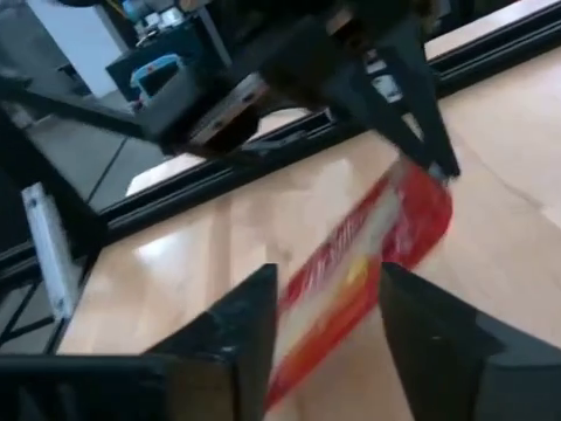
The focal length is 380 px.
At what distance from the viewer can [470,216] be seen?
0.27m

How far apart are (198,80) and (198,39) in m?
2.30

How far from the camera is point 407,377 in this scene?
8.5 centimetres

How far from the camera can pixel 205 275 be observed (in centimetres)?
34.5

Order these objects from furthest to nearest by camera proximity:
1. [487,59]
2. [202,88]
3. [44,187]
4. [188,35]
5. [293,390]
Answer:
[188,35] → [44,187] → [487,59] → [293,390] → [202,88]

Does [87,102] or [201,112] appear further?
[87,102]

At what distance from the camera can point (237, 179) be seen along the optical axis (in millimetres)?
442

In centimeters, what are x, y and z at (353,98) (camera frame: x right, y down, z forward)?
(2.7, -4.1, 13.7)

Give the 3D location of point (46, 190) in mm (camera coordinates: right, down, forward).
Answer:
(-261, -23, 426)

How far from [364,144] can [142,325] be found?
0.920ft

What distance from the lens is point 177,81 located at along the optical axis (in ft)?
0.54

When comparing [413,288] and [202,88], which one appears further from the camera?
[202,88]

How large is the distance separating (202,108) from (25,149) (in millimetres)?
332

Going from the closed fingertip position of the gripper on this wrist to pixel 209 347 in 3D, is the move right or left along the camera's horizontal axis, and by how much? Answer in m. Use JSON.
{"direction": "left", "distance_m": 0.025}

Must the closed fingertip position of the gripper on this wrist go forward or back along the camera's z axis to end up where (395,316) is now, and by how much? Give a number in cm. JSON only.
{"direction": "back", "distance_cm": 1.9}

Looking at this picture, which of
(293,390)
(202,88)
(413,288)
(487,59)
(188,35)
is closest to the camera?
(413,288)

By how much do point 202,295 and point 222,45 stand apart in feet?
7.42

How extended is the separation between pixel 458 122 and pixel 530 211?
14.1 centimetres

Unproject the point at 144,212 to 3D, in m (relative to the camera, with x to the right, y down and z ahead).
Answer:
(-0.165, 0.002, 0.464)

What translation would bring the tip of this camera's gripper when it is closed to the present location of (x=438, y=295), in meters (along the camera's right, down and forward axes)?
(0.021, -0.001, -0.028)

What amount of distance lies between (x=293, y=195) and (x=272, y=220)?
0.04 m

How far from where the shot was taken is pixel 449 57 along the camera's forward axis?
428mm

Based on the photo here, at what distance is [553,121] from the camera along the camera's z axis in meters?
0.31

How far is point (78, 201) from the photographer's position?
0.45 meters

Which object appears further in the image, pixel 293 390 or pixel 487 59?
pixel 487 59

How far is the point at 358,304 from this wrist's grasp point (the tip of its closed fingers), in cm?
4.4

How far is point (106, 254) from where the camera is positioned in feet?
1.51
